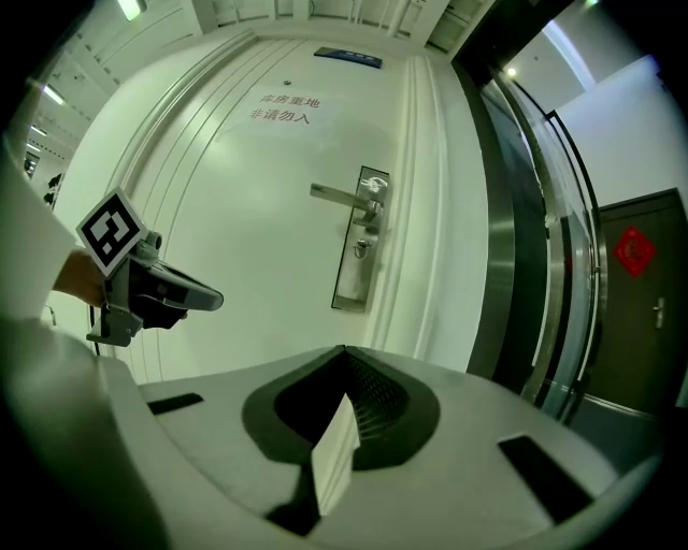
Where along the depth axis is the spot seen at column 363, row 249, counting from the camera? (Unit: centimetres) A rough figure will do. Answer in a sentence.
It's 34cm away.
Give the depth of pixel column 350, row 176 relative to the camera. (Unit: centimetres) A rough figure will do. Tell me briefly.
Around 35cm.
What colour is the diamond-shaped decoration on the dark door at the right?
The diamond-shaped decoration is red.
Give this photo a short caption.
Gripper facing a closed white door
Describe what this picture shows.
A fisheye view from a gripper shows a closed white door with a metal lever handle and red Chinese writing, with another gripper-like device bearing a black-and-white square marker at the left and a dark door with a red decoration at the right.
